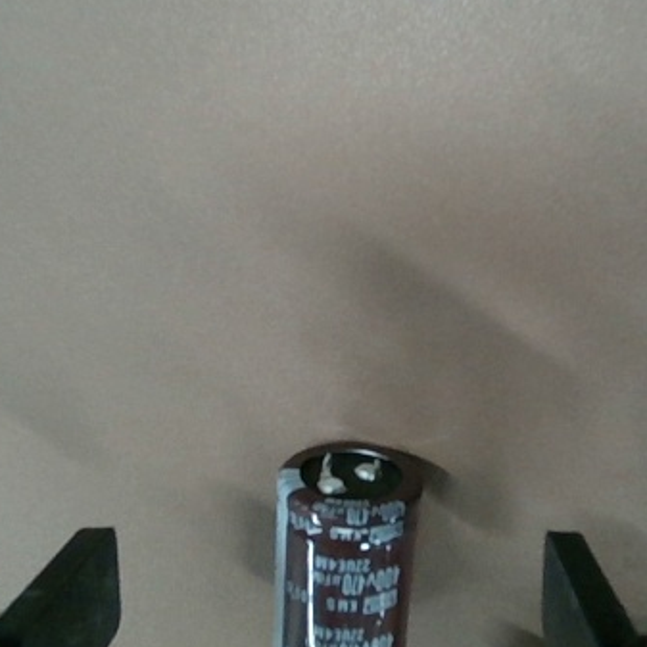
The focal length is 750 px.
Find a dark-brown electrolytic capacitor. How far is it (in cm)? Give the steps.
Pixel: (348, 582)
Opposite edges: (275, 564), (411, 582)
Size in the image = √((411 − 275)² + (582 − 564)²) = 137 px
Real size ≈ 2.8 cm
Distance from the camera = focal length × real size ÷ size in the image = 750 × 2.8 ÷ 137 = 15.3 cm
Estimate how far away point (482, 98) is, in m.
0.144
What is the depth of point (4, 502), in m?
0.194
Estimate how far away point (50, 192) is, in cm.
16.9
